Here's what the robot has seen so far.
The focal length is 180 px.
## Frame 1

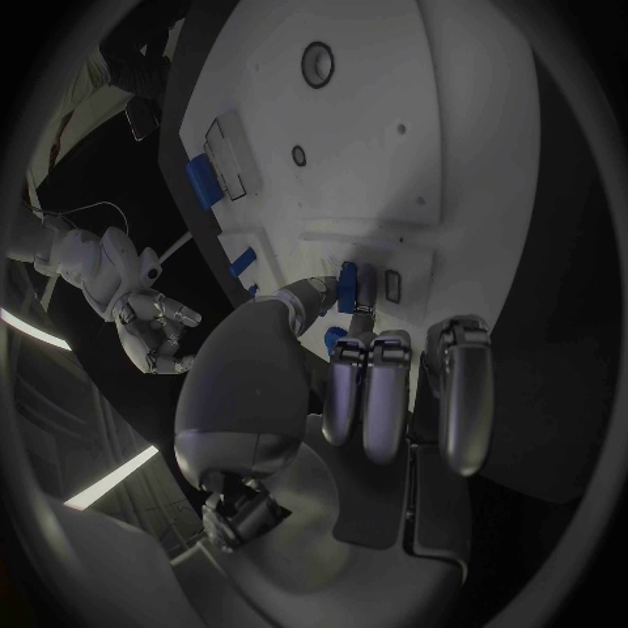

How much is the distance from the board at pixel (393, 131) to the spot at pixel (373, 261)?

0.070 m

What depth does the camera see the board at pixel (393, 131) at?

0.064 m

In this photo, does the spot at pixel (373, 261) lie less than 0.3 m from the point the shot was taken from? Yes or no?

Yes

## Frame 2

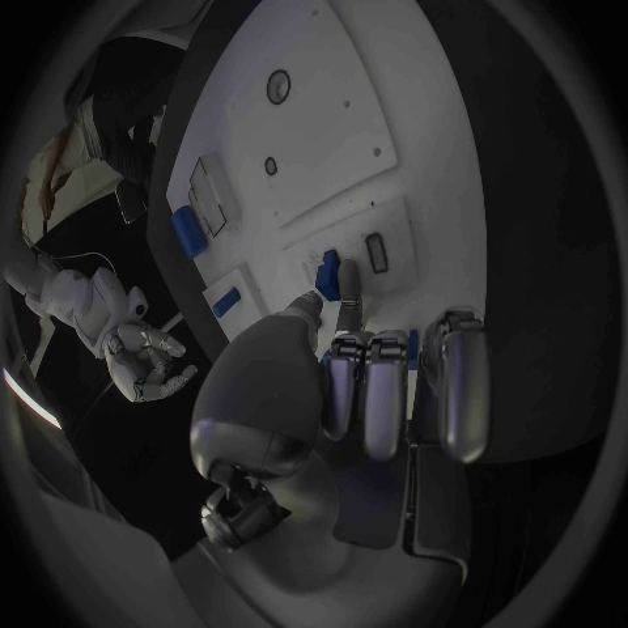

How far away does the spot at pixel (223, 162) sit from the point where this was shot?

0.148 m

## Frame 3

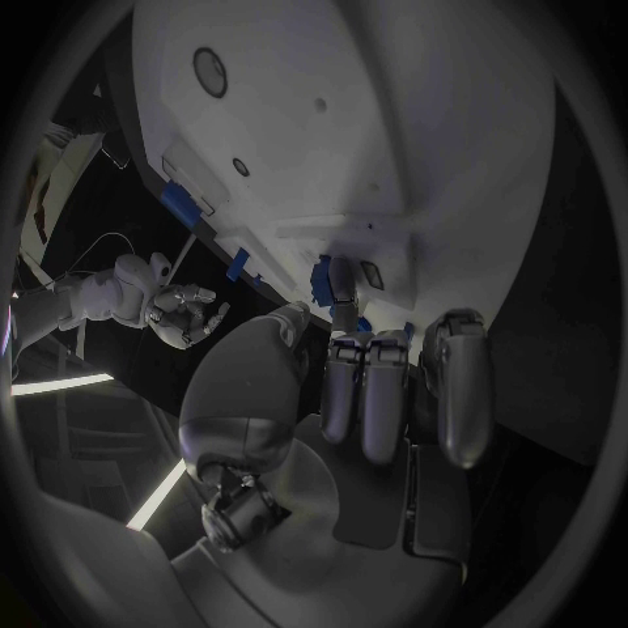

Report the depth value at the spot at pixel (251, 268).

0.290 m

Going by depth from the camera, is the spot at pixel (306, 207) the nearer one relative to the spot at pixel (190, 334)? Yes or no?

Yes

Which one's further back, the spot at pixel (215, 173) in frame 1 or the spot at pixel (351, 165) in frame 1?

The spot at pixel (215, 173) in frame 1

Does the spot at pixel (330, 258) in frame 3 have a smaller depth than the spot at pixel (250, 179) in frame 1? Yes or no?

Yes

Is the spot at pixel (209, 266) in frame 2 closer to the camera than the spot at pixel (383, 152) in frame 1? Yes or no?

No

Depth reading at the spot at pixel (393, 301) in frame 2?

0.136 m

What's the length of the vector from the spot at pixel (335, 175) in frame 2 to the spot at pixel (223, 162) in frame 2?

0.132 m

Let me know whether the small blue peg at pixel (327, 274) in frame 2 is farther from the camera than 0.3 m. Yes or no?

No

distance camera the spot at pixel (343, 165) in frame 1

0.092 m

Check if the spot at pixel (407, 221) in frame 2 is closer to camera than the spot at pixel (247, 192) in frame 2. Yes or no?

Yes

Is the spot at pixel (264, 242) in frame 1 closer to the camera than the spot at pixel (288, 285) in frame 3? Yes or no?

Yes

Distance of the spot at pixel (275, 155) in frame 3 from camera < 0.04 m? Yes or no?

No

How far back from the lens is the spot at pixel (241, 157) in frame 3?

0.083 m

